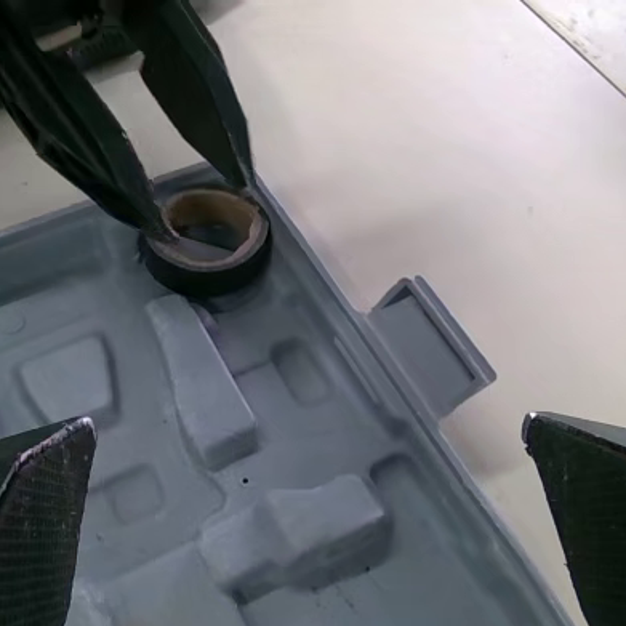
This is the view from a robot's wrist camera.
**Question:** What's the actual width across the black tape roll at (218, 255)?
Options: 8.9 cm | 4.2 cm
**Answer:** 4.2 cm

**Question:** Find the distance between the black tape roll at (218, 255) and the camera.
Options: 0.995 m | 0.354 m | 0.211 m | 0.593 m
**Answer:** 0.211 m

